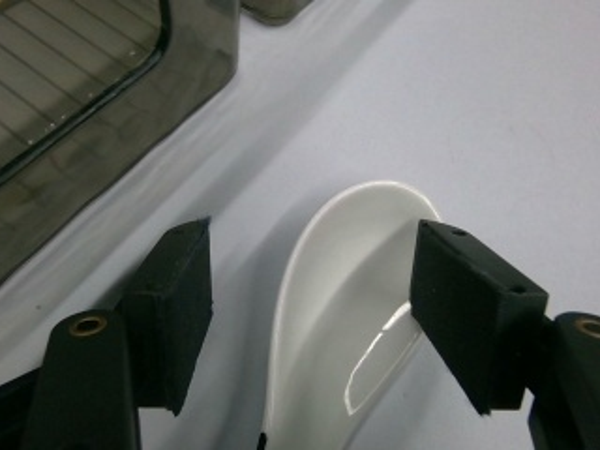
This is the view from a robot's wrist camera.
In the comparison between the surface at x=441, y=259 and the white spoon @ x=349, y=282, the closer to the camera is the surface at x=441, y=259.
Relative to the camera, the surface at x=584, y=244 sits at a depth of 13.9 cm.
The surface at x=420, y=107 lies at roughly 15.3 cm from the camera.
